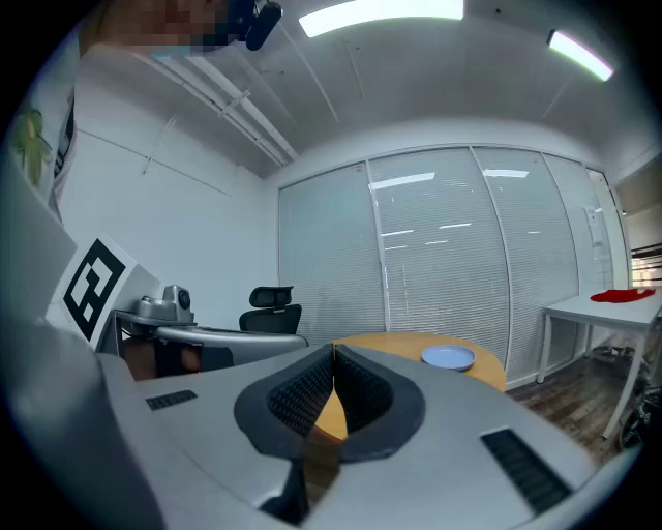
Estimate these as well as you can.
Along the viewing direction, how far away is the point at (470, 228)?
[a] 231.3 cm
[b] 54.6 cm
[c] 476.4 cm
[d] 112.3 cm
Answer: [d]
I want to know how far the point at (306, 186) is from the camera.
[a] 777.3 cm
[b] 1651.2 cm
[c] 172.2 cm
[d] 365.9 cm
Answer: [c]
How far is the point at (470, 228) located from the point at (197, 239)?
[a] 420.4 cm
[b] 241.4 cm
Answer: [b]
I'm wondering how far the point at (306, 186) is from the point at (310, 268).
[a] 97.8 cm
[b] 52.5 cm
Answer: [a]
What is the depth value of the point at (196, 203)?
[a] 403.1 cm
[b] 211.1 cm
[c] 110.6 cm
Answer: [c]
From the camera's point of view, is the point at (473, 284) or the point at (228, 262) farther away?
[a] the point at (473, 284)
[b] the point at (228, 262)
Answer: [b]
distance from camera to the point at (310, 268)?
[a] 160.0 cm
[b] 90.6 cm
[c] 51.3 cm
[d] 282.7 cm
Answer: [a]
does the camera sit more than 74 cm from the point at (197, 239)
[a] No
[b] Yes
Answer: [b]
